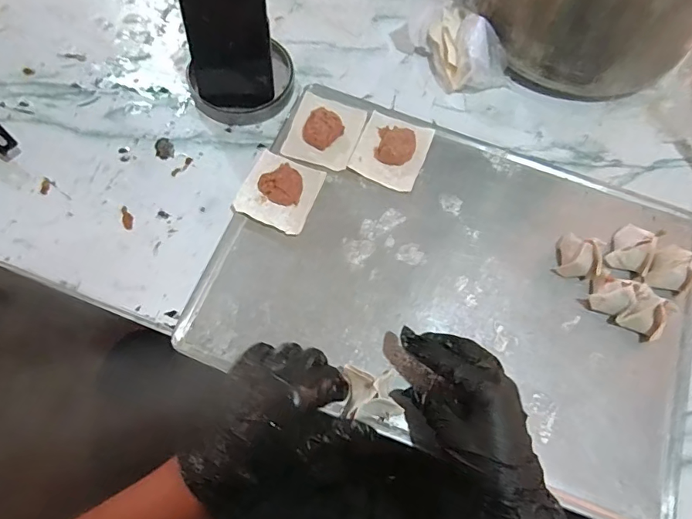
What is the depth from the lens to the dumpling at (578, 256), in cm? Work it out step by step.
Edges: (555, 256), (602, 256)
Actual size across the view: about 4.5 cm
Size in pixels = 602 - 555 = 47 px
Focal length: about 460 px
Distance from the camera = focal length * actual size / size in pixels = 460 * 4.5 / 47 = 44.0 cm
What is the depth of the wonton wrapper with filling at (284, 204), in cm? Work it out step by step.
Edges: (246, 177), (312, 207)
Actual size across the view: about 7.2 cm
Size in pixels = sqrt((312 - 246)^2 + (207 - 177)^2) = 72 px
Distance from the camera = focal length * actual size / size in pixels = 460 * 7.2 / 72 = 46.0 cm
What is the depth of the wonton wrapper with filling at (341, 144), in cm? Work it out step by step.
Edges: (335, 101), (310, 164)
Actual size across the view: about 7.2 cm
Size in pixels = sqrt((335 - 310)^2 + (164 - 101)^2) = 68 px
Distance from the camera = focal length * actual size / size in pixels = 460 * 7.2 / 68 = 48.7 cm
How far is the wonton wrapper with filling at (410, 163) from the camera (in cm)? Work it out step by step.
Edges: (403, 121), (377, 183)
Actual size across the view: about 7.0 cm
Size in pixels = sqrt((403 - 377)^2 + (183 - 121)^2) = 67 px
Distance from the camera = focal length * actual size / size in pixels = 460 * 7.0 / 67 = 48.1 cm
